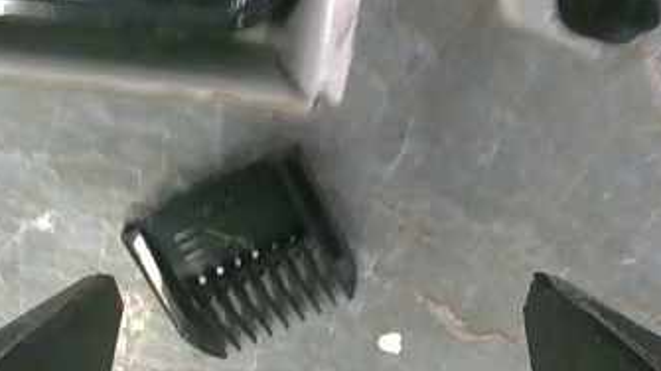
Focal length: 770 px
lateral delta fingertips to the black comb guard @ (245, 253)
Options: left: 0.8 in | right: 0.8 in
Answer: left: 0.8 in
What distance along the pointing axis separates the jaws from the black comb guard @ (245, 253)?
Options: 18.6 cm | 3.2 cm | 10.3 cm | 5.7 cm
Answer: 3.2 cm
